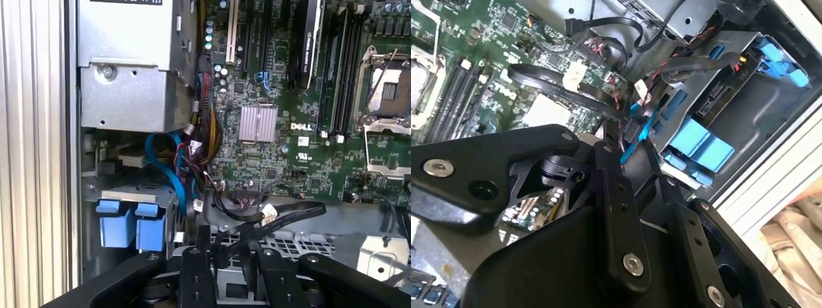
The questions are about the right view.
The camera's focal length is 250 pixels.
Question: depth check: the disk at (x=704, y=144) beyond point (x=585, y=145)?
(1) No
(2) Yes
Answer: 2

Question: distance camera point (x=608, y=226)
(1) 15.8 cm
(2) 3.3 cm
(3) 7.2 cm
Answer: 3

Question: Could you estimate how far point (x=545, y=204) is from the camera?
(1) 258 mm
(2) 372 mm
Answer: 2

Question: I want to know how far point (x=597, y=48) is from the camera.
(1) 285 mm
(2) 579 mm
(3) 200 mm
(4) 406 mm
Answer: 1

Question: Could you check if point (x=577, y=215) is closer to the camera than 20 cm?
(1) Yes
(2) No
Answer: 1

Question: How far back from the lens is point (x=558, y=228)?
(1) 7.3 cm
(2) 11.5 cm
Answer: 1

